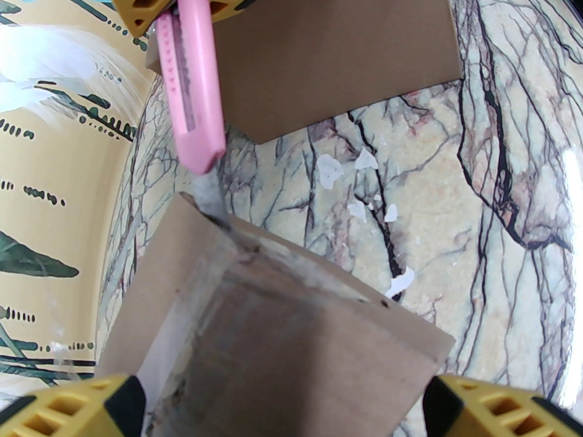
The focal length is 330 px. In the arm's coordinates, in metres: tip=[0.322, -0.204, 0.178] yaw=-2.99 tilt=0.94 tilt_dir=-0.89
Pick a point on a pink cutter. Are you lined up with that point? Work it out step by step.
Pink cutter: pixel (183, 35)
Spot straight below the gripper: (394, 349)
Offset right in the image: about -0.011 m
Offset up in the image: about 0.118 m
Image right, in the arm's axes = (cos(yaw), sin(yaw)) = (cos(-2.99), sin(-2.99)) = (-0.989, -0.151)
Image up, in the arm's axes = (-sin(yaw), cos(yaw)) = (0.151, -0.989)
Move = offset right * image right + offset up * image up = -0.011 * (-0.989, -0.151) + 0.118 * (0.151, -0.989) = (0.029, -0.115) m
Goal = tip + move = (0.322, -0.204) + (0.029, -0.115) = (0.351, -0.319) m
Distance to move = sqrt(0.029^2 + (-0.115)^2) = 0.119 m
Lined up (within 0.02 m)? 0.119 >= 0.02, so no
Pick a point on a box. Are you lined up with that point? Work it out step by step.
Box: pixel (299, 61)
Spot straight below the gripper: (394, 349)
Offset right in the image: about -0.025 m
Offset up in the image: about 0.215 m
Image right, in the arm's axes = (cos(yaw), sin(yaw)) = (cos(-2.99), sin(-2.99)) = (-0.989, -0.151)
Image up, in the arm's axes = (-sin(yaw), cos(yaw)) = (0.151, -0.989)
Move = offset right * image right + offset up * image up = -0.025 * (-0.989, -0.151) + 0.215 * (0.151, -0.989) = (0.057, -0.209) m
Goal = tip + move = (0.322, -0.204) + (0.057, -0.209) = (0.379, -0.413) m
Distance to move = sqrt(0.057^2 + (-0.209)^2) = 0.217 m
Lined up (within 0.02 m)? 0.217 >= 0.02, so no
